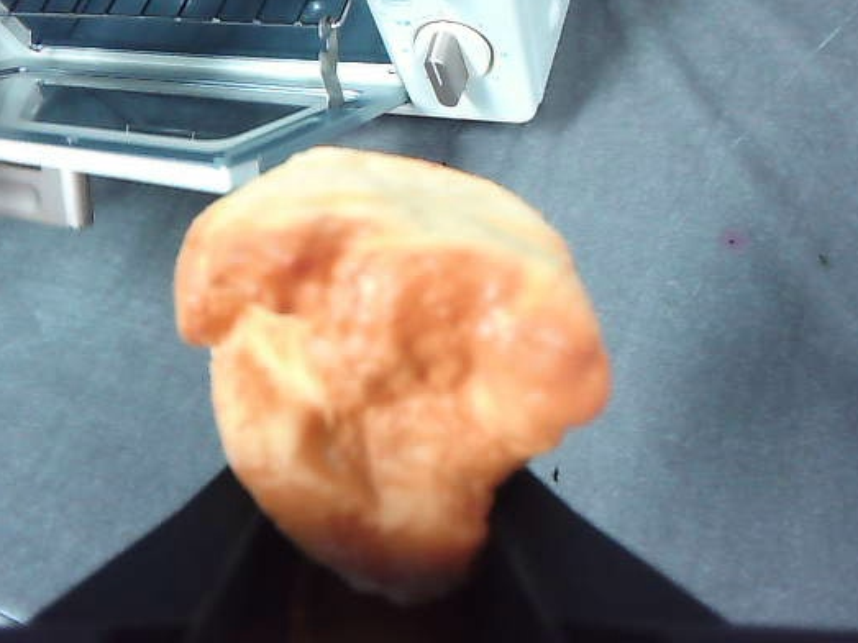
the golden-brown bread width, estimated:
4.5 cm.
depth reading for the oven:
30.4 cm.
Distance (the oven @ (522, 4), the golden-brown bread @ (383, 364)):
26.2 cm.
